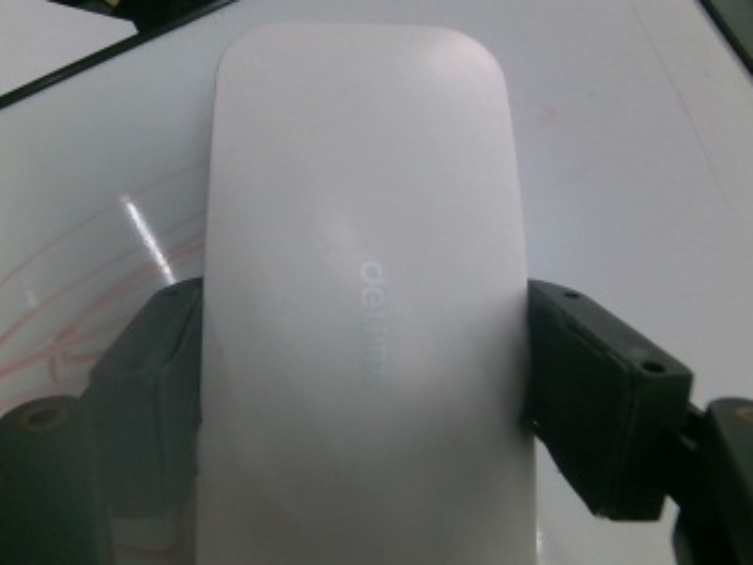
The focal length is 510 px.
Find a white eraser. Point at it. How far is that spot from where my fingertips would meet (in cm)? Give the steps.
Where the fingertips would meet: at (357, 311), depth: about 11.2 cm
White eraser: at (368, 448), depth: about 8.5 cm
Ahead = object depth - fingertip depth = 8.5 - 11.2 = -2.7 cm
Right of the fingertips: about 0.0 cm
Down from the fingertips: about 2.1 cm
Total distance = sqrt(ahead^2 + right^2 + down^2) = sqrt((-2.7)^2 + 0.0^2 + 2.1^2) = 3.4 cm
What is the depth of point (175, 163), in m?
0.125
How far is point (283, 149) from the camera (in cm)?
9.5
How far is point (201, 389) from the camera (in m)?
0.086
